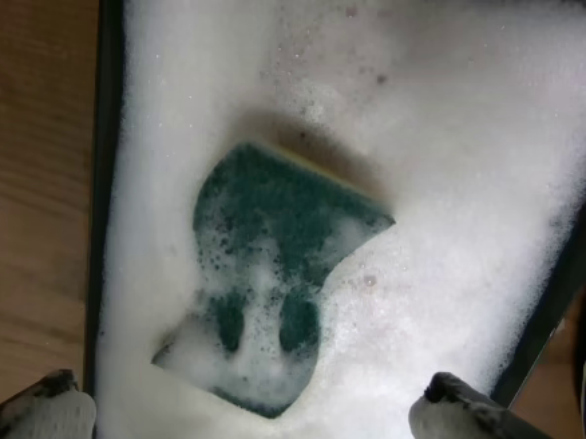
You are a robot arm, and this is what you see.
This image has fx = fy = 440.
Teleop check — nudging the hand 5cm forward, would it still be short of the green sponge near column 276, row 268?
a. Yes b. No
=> a
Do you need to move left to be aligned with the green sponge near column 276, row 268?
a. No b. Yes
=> a
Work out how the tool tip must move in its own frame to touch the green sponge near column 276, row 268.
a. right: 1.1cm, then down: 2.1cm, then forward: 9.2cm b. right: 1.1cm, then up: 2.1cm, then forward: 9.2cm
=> a
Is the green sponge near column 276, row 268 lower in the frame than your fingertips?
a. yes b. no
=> b
